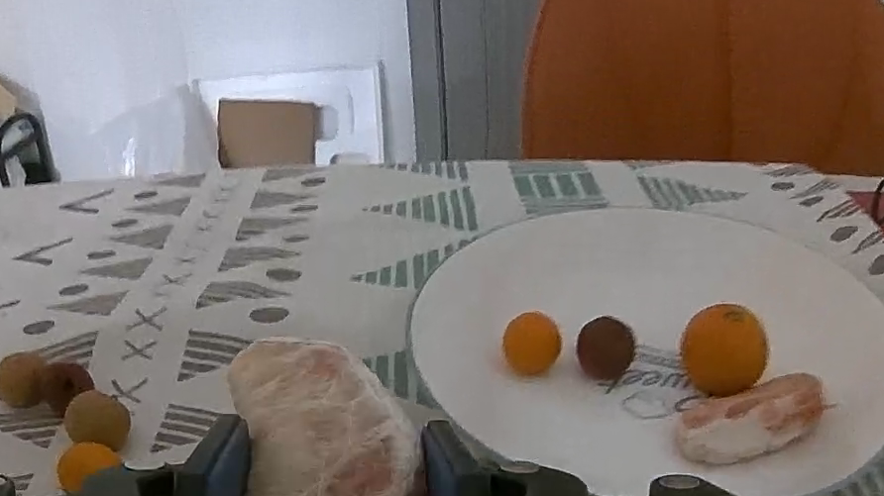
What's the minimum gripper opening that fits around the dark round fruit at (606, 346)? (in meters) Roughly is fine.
0.03 m

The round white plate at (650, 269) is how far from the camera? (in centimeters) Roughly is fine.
34 cm

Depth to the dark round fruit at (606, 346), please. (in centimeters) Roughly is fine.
29 cm

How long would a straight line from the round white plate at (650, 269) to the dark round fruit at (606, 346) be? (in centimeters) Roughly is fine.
7 cm

